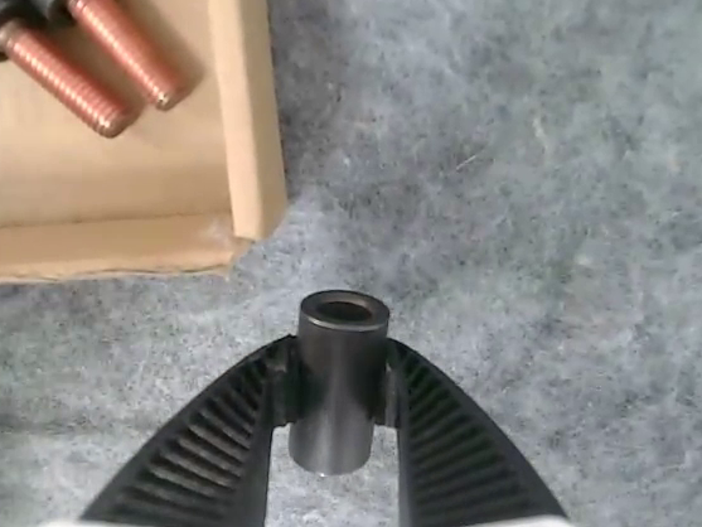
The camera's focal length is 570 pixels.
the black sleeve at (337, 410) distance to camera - 0.119 m
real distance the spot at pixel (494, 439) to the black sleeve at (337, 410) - 0.036 m
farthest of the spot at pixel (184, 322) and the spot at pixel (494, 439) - The spot at pixel (184, 322)
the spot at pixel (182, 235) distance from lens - 0.127 m
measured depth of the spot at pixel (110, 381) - 0.160 m
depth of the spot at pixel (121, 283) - 0.155 m
